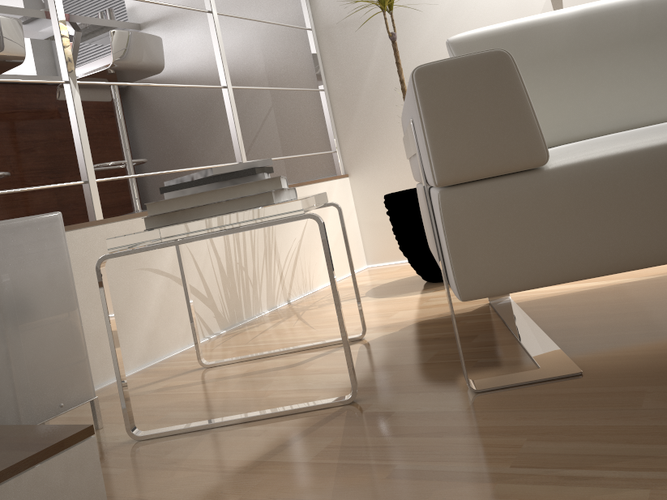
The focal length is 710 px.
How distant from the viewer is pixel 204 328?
2377 mm

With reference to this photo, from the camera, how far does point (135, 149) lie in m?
3.99

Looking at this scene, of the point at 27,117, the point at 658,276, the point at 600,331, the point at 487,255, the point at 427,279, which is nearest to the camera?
the point at 487,255

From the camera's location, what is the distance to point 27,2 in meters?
4.28

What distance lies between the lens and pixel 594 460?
0.97m

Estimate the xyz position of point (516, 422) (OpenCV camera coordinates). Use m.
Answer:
(0.28, 0.26, 1.14)

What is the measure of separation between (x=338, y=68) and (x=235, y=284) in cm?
128

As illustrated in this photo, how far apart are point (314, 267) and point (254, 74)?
1132mm

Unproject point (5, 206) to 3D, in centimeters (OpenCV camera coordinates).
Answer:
(-150, -20, 321)

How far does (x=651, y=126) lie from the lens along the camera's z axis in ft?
4.38

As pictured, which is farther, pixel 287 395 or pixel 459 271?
pixel 287 395

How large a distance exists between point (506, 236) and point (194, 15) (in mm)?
2954

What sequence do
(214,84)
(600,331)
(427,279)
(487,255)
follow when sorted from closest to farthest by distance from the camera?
1. (487,255)
2. (600,331)
3. (427,279)
4. (214,84)

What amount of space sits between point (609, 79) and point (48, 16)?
270 centimetres

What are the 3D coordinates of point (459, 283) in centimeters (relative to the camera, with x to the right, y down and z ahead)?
(20, 5, 116)

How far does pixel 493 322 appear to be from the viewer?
181 cm

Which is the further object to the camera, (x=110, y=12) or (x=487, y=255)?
(x=110, y=12)

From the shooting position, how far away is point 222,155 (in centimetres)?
370

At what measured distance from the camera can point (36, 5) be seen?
14.2 ft

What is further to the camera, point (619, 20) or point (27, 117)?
point (27, 117)

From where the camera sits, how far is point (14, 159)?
327cm

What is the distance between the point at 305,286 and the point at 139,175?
0.94 m

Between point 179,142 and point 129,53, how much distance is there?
2.51 feet
